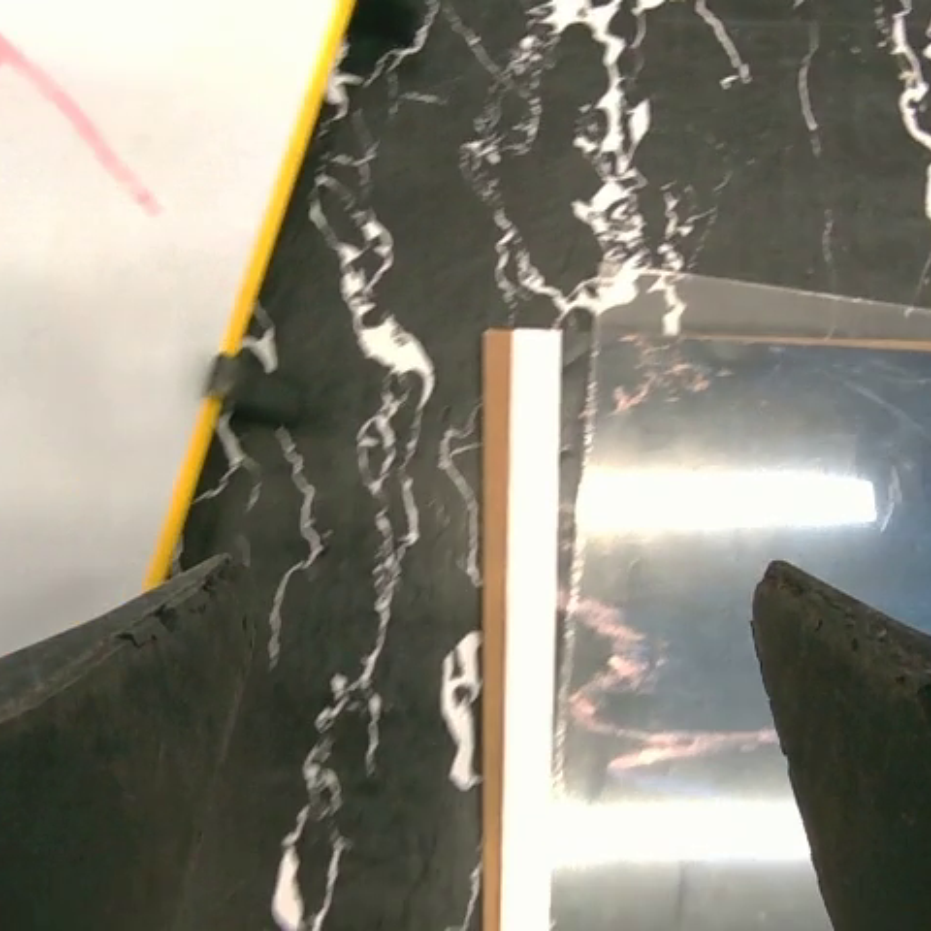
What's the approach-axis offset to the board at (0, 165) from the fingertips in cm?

10.5 cm

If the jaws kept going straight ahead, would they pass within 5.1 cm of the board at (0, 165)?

no

